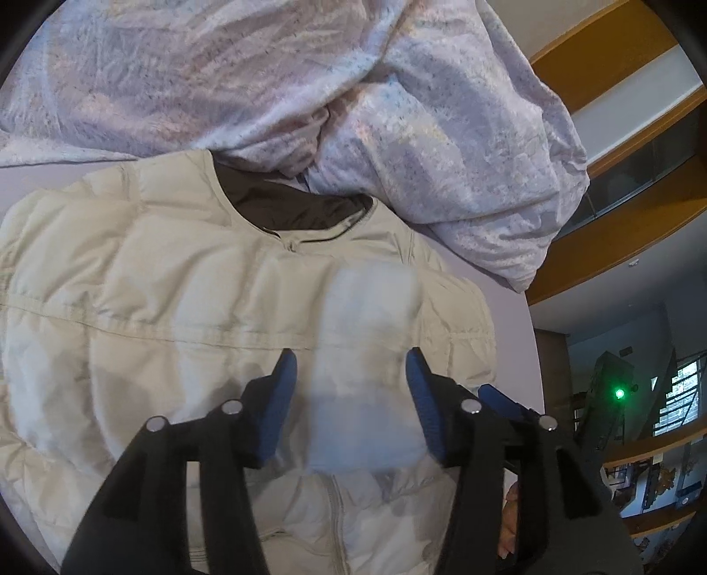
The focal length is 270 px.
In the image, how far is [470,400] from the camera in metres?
0.079

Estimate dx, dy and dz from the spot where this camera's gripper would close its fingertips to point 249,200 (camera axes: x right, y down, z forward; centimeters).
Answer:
(-11.1, -12.7, 13.4)

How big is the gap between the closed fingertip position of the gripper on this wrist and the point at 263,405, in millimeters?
61

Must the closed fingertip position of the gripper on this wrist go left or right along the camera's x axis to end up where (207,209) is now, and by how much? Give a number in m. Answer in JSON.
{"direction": "left", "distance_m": 0.139}

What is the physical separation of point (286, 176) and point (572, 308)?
213.6 centimetres

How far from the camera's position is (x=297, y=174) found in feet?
1.072

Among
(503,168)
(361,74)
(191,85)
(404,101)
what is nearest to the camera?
(191,85)

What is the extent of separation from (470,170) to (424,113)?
4.54 inches

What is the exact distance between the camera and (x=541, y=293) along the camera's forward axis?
55.83 inches

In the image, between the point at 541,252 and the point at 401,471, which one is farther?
the point at 541,252

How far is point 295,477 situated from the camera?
171 millimetres

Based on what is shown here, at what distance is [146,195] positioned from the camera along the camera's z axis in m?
0.193

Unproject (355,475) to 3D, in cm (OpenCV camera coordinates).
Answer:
(0.2, 16.6, 19.6)

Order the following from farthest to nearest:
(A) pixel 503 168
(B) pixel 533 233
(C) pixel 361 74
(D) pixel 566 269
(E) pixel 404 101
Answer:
1. (D) pixel 566 269
2. (B) pixel 533 233
3. (A) pixel 503 168
4. (E) pixel 404 101
5. (C) pixel 361 74

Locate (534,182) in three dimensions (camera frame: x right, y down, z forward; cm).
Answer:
(31.3, -17.8, 36.6)

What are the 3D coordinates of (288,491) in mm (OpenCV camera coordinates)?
(-51, 162, 164)

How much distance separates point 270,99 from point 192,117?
0.094 m

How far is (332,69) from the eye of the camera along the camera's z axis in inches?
9.67

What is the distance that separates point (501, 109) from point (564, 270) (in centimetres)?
147.1

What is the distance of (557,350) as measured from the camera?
2089 millimetres

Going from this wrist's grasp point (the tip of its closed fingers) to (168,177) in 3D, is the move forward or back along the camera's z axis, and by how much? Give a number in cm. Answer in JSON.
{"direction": "forward", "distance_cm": 7.7}

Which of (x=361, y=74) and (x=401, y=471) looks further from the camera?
(x=361, y=74)

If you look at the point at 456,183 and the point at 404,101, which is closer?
the point at 404,101

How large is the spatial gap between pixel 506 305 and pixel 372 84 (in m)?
0.504

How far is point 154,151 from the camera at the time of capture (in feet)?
0.730

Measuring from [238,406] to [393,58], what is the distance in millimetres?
379

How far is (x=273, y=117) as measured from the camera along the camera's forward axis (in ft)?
0.846
